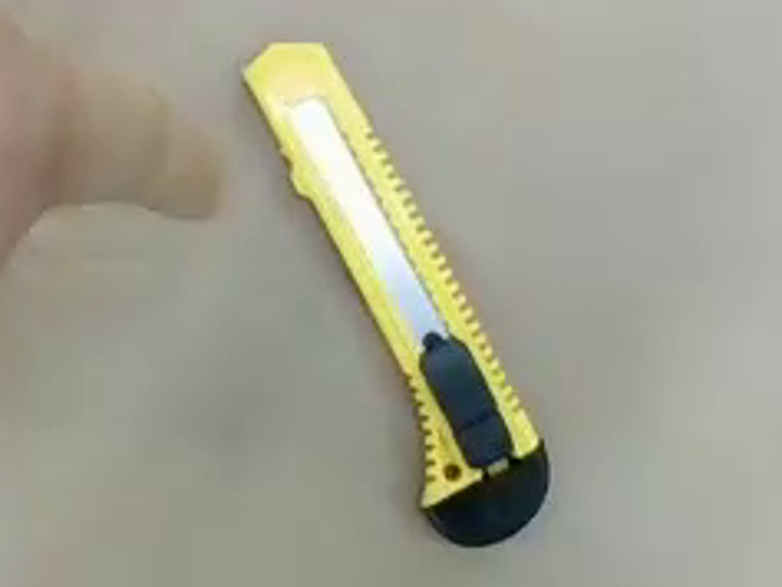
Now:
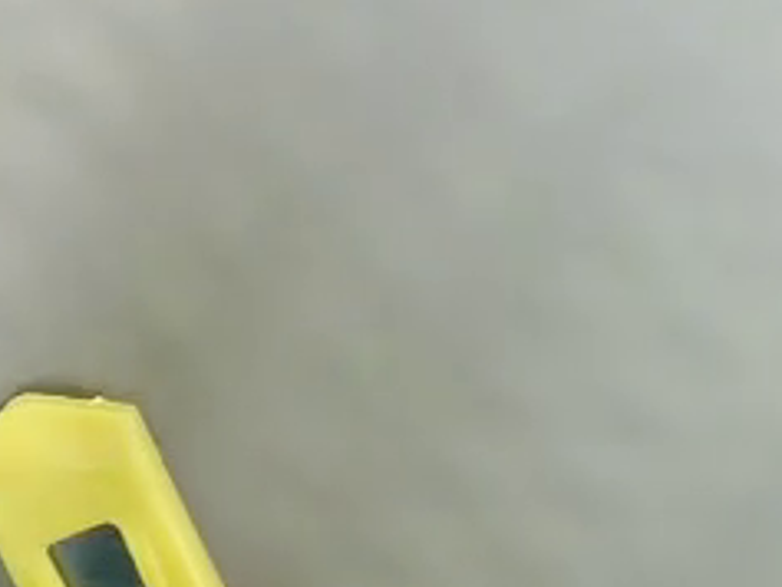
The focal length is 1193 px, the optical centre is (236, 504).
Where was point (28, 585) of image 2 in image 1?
[278, 124]
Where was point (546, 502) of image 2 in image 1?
[521, 88]
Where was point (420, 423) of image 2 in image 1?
[455, 53]
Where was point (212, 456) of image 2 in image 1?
[362, 73]
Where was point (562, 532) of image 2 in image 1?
[532, 103]
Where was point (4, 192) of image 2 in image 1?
out of view
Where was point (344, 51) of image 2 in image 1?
out of view
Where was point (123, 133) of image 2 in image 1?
out of view
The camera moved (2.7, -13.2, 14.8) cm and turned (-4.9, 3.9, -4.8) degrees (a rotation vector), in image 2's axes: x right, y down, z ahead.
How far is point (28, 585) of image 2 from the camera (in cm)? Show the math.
In image 1: (278, 124)
Lens distortion: too large to triangulate
Estimated depth ≈ 14.4 cm
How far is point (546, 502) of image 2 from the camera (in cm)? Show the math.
In image 1: (521, 88)
Lens distortion: too large to triangulate
Estimated depth ≈ 15.1 cm
